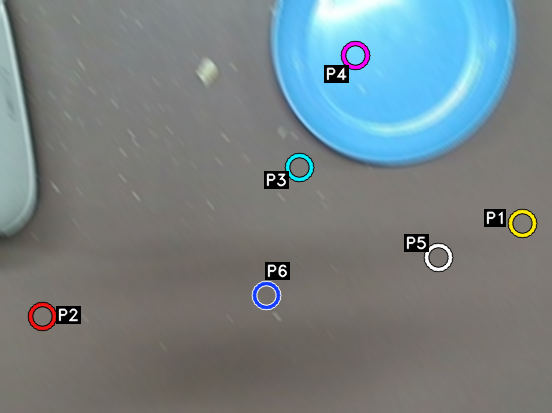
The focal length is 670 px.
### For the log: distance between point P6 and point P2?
21 centimetres.

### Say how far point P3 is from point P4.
11 centimetres.

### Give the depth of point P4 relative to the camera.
57 centimetres.

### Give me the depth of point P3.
59 centimetres.

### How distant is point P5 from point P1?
8 centimetres.

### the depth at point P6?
61 centimetres.

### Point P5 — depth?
61 centimetres.

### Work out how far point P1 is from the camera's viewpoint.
60 centimetres.

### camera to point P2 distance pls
61 centimetres.

